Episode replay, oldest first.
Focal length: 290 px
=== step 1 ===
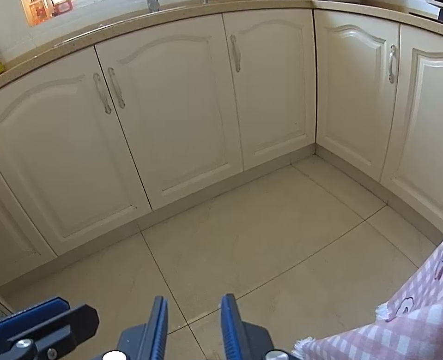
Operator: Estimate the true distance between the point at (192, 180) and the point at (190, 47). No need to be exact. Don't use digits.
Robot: fifty-one centimetres
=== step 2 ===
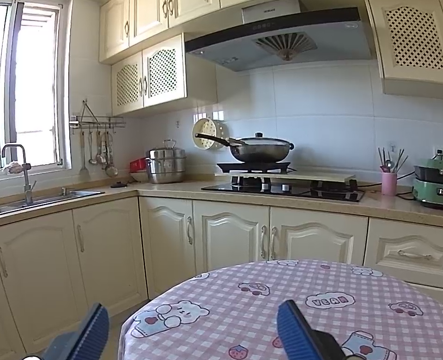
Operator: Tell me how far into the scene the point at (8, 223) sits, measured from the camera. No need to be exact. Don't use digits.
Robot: ninety-four centimetres
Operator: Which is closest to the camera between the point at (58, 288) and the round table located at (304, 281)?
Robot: the round table located at (304, 281)
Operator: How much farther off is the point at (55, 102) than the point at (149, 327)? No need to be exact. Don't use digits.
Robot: one hundred forty-one centimetres
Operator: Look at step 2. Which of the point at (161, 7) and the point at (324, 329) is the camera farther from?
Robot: the point at (161, 7)
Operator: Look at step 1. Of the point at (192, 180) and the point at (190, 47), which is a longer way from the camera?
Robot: the point at (192, 180)
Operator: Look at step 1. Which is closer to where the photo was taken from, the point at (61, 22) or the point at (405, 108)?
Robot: the point at (405, 108)
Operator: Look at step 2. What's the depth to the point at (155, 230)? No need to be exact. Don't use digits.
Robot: one hundred fifty-two centimetres
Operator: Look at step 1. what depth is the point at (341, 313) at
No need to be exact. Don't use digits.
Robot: seventy-four centimetres
